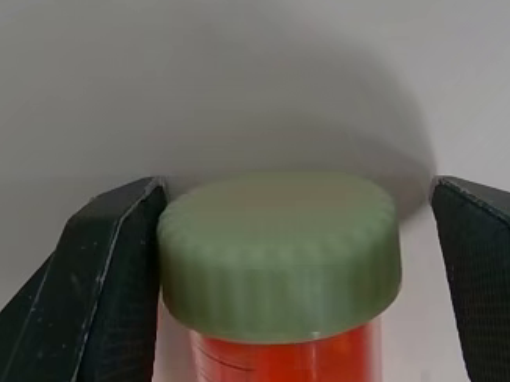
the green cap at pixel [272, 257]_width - 3.5 centimeters
